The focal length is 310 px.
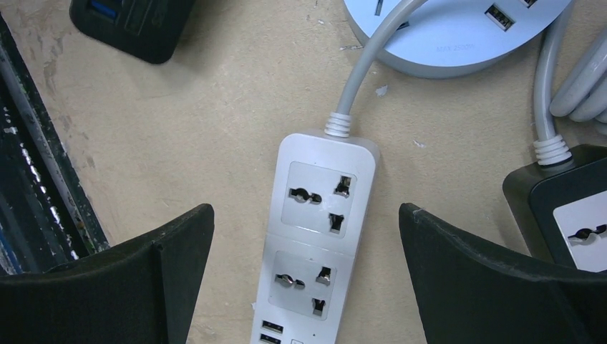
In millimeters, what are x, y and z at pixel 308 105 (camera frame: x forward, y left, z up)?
(188, 1, 43)

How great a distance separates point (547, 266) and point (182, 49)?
0.218 meters

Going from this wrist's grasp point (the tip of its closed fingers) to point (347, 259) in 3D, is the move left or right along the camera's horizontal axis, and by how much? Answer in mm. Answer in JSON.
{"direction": "right", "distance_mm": 21}

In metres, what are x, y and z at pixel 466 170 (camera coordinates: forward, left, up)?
(0.172, -0.087, 0.004)

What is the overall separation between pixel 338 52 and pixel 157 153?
0.141 m

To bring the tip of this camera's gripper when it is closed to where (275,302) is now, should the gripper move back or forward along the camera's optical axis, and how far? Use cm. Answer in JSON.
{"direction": "forward", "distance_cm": 2.3}

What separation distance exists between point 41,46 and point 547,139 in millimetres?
335

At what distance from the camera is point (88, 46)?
0.719 feet

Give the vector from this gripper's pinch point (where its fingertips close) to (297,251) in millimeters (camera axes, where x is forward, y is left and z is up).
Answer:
(13, 5, -23)

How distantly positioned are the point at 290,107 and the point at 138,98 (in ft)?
0.366

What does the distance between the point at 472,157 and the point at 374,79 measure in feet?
0.229

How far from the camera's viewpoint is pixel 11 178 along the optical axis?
24.8 cm

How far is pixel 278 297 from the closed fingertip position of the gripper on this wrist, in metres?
0.058

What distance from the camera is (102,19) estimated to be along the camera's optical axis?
0.159 metres

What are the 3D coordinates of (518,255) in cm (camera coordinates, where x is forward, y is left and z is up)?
(8.6, -5.8, -2.2)

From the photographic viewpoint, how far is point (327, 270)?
6.35 inches

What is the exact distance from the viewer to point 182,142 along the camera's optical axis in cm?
21.2

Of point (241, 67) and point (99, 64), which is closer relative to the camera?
point (241, 67)

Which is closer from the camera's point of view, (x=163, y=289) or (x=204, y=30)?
(x=163, y=289)

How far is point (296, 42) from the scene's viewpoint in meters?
0.184

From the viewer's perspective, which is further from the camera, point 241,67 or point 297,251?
point 241,67

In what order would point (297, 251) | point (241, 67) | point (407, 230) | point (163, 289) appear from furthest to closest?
point (241, 67) → point (297, 251) → point (407, 230) → point (163, 289)

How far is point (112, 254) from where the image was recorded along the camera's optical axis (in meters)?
0.088

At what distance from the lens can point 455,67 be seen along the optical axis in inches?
5.58

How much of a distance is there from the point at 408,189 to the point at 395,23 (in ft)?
0.292

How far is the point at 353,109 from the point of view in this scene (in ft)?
0.597

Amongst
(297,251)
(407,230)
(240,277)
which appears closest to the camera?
(407,230)
